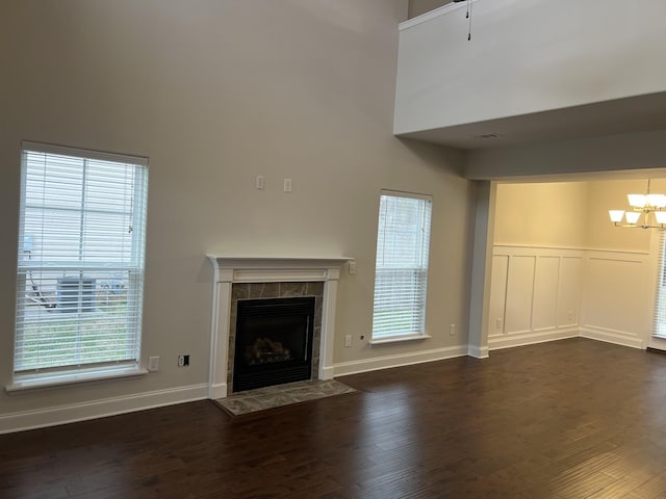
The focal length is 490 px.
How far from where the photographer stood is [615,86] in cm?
352

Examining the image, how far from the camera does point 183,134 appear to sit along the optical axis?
13.0 feet

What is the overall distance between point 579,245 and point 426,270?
11.8 feet

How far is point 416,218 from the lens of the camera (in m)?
5.79

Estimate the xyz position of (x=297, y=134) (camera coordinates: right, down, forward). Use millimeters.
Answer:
(-337, -1080, 4617)

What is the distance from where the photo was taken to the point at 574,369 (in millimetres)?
5941

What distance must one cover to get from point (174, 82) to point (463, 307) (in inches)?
171

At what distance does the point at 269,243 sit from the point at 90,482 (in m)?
2.35

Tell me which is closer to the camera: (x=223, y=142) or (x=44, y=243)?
(x=44, y=243)

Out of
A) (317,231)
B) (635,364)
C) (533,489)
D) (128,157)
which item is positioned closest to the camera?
(533,489)

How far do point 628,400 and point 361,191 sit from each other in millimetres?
3365

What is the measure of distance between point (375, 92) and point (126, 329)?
334 centimetres

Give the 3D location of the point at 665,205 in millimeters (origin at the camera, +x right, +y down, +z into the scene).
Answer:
(4126, -549, 6098)

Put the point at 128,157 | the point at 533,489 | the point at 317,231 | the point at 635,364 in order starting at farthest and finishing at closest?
the point at 635,364, the point at 317,231, the point at 128,157, the point at 533,489

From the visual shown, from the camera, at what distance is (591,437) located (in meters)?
3.88

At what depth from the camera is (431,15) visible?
4840mm

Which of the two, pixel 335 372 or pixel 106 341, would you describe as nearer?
pixel 106 341

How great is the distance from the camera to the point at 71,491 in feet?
8.90

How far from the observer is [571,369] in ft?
19.5

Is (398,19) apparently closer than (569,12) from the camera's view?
No

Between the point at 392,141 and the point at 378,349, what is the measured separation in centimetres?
231

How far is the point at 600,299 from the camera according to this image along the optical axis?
7.89 metres

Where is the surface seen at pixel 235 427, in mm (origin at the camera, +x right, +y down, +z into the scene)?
(-730, 1339, 3686)
